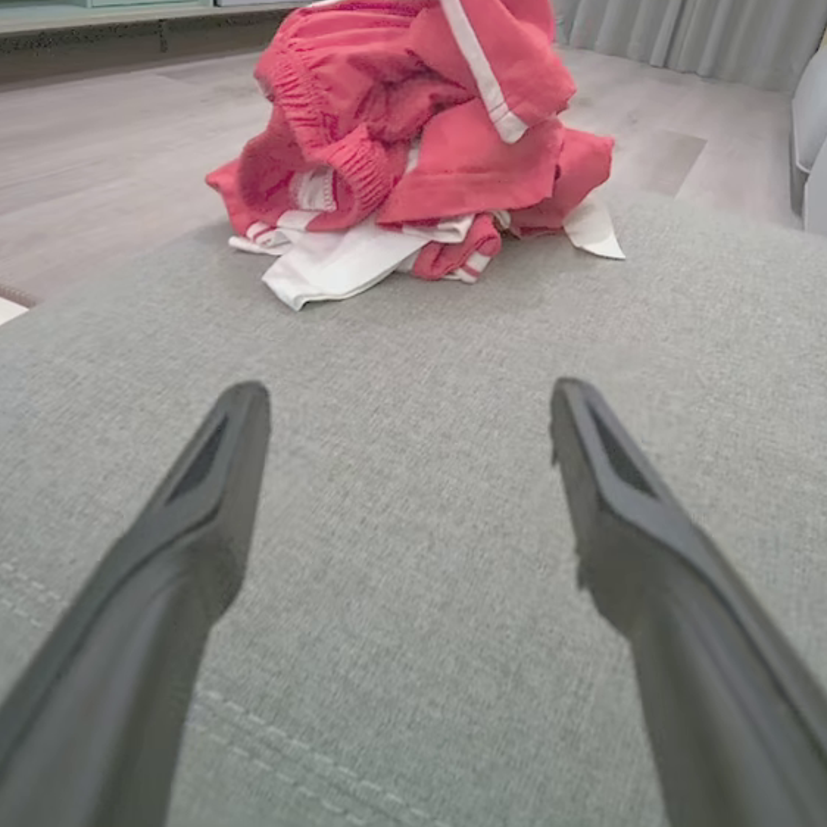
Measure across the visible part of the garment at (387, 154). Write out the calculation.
True size: about 17.7 cm
Edges: (271, 252), (552, 15)
Size in pixels = sqrt((552 - 271)^2 + (252 - 15)^2) = 368 px
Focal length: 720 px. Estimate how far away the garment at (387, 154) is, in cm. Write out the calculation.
Distance = focal length * true size / size in pixels = 720 * 17.7 / 368 = 34.6 cm
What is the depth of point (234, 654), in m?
0.19
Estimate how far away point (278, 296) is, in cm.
30.7
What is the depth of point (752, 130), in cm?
254.0
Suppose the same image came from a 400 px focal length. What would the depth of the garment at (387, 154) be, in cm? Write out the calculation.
Distance = focal length * true size / size in pixels = 400 * 17.7 / 368 = 19.2 cm
